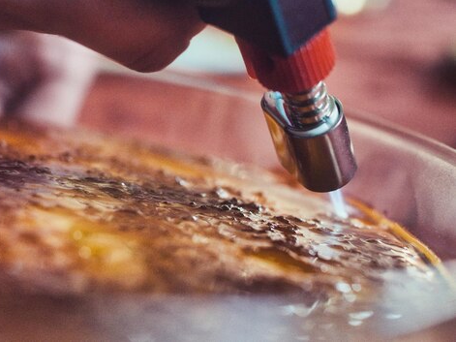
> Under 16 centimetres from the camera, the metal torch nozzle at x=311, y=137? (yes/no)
No.
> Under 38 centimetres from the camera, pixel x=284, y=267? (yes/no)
Yes.
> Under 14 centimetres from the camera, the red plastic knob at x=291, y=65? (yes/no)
No.
